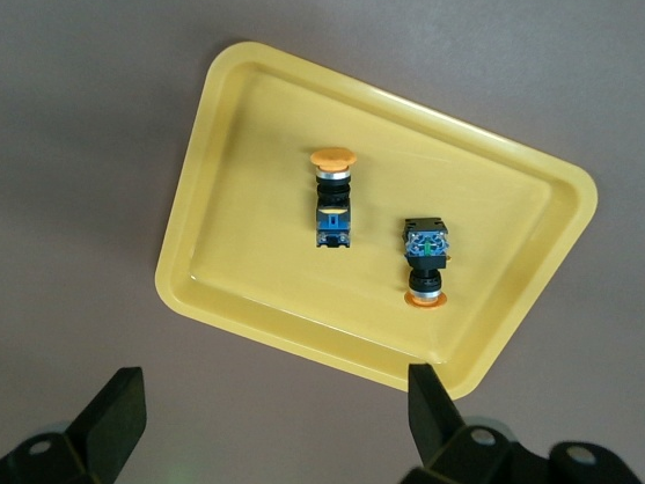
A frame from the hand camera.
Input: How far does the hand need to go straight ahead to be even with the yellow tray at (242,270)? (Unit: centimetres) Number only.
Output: 28.0
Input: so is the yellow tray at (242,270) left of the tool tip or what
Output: yes
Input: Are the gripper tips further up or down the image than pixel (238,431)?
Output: up
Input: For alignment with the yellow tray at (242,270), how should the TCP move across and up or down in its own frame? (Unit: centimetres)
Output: 4.9 left and 3.4 down
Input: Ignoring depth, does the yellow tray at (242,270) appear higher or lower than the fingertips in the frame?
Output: higher
